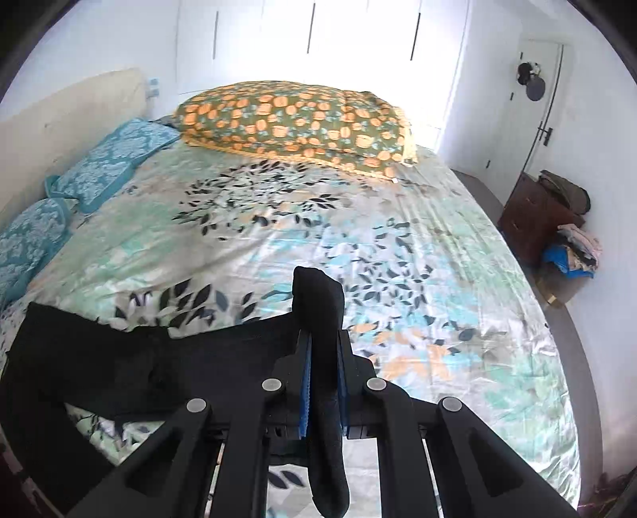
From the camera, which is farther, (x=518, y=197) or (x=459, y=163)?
(x=459, y=163)

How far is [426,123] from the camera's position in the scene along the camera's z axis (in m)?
1.66

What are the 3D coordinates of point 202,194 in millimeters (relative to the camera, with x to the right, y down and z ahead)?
(-367, -245, 664)

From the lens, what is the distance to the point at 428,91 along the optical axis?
1441mm

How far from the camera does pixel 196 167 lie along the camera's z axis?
793 mm

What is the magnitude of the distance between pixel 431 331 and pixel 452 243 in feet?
0.99

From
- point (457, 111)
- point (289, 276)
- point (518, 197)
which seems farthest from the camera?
point (457, 111)

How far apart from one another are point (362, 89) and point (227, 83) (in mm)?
1108

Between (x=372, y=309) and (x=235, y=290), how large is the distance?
0.818 ft

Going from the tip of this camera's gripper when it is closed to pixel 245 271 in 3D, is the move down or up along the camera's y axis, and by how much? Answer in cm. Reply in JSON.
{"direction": "up", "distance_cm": 4.2}

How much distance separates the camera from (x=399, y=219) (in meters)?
0.63

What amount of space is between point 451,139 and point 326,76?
147.3cm

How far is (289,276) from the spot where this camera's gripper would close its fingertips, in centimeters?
33.9

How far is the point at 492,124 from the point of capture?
1822mm

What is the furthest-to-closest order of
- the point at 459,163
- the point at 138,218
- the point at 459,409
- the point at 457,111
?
the point at 459,163 > the point at 457,111 > the point at 138,218 > the point at 459,409

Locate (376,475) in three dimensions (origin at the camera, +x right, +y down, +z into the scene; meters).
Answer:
(0.072, 0.266, 0.238)

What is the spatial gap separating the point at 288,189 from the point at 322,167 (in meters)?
0.20

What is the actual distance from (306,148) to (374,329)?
679 mm

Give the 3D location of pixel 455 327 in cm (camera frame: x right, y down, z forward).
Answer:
(25.4, 10.2, 41.0)

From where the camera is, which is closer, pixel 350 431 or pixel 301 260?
pixel 350 431

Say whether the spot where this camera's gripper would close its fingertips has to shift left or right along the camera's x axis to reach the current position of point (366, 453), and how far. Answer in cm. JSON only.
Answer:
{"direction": "right", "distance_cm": 5.9}

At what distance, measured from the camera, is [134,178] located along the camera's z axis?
28.10 inches

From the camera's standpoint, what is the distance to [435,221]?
649 millimetres

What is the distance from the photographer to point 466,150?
212.2cm

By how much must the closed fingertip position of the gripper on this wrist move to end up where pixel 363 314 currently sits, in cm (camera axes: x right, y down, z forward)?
(7.1, 3.3, 29.0)

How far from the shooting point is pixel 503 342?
387 mm

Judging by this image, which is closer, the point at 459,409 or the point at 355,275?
the point at 459,409
